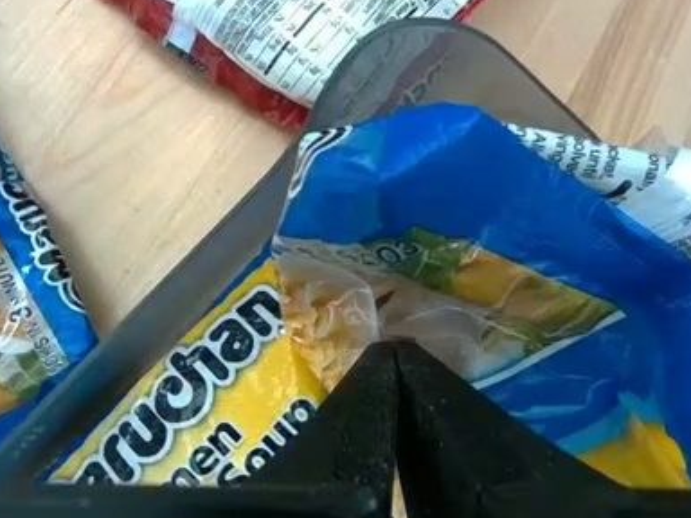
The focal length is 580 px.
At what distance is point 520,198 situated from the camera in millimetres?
96

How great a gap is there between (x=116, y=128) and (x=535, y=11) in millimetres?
157

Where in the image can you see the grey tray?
(463, 67)

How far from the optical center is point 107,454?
0.13 m

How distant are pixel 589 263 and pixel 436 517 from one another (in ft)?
0.18

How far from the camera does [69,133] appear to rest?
0.18 meters

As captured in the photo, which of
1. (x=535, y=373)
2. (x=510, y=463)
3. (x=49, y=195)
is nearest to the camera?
(x=510, y=463)

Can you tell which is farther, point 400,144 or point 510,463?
point 400,144

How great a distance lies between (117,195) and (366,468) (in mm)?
148

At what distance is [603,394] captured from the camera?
113 mm

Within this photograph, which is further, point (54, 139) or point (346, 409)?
point (54, 139)

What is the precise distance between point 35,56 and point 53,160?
0.115ft

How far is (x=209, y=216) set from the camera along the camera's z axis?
0.614ft

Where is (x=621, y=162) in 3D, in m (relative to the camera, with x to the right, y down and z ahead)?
(0.043, -0.015, 0.092)

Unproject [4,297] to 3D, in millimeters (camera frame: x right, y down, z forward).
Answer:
(-89, 10, 148)

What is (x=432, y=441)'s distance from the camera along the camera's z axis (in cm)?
7.4

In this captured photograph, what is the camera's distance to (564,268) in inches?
4.13

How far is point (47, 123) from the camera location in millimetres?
182
